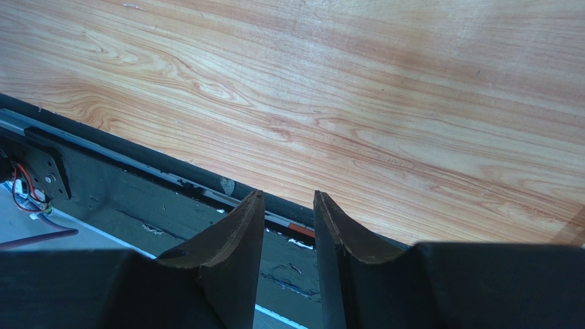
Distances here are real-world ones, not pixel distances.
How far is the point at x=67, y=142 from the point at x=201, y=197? 0.17m.
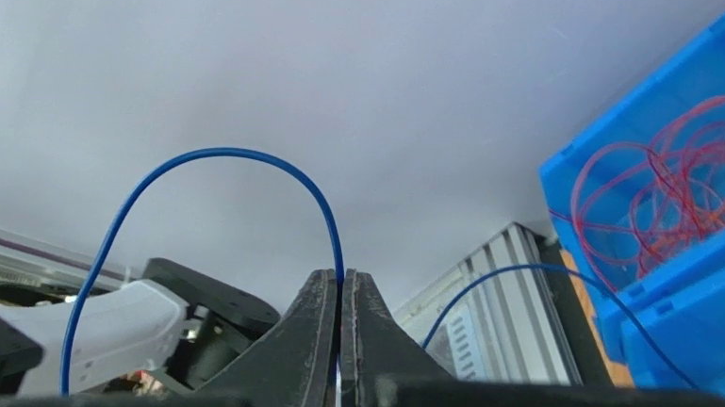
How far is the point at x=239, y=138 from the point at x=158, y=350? 0.20m.
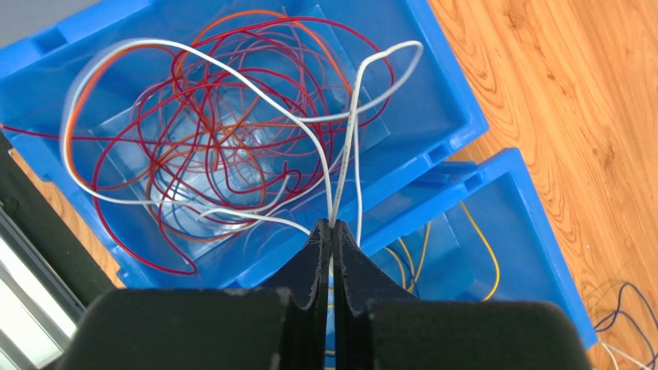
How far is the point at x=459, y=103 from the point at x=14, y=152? 0.32m.
